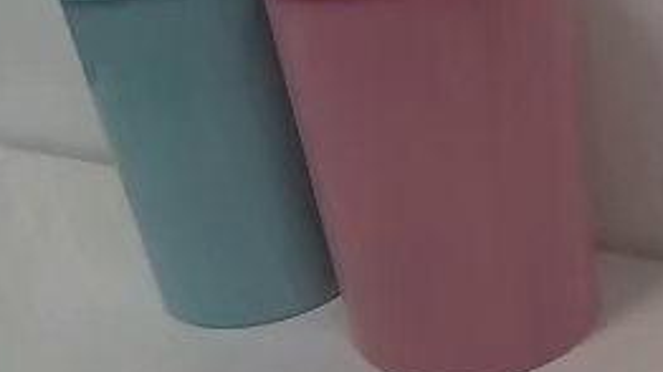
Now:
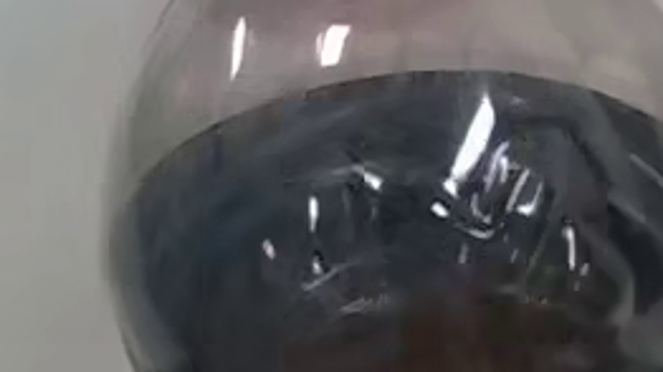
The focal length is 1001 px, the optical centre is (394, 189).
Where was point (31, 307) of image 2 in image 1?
out of view
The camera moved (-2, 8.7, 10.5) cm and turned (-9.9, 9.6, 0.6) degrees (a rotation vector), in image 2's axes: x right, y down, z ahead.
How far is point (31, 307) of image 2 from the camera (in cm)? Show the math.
Match in image 1: out of view, so can't triangulate
Estimated depth ≈ 28.6 cm
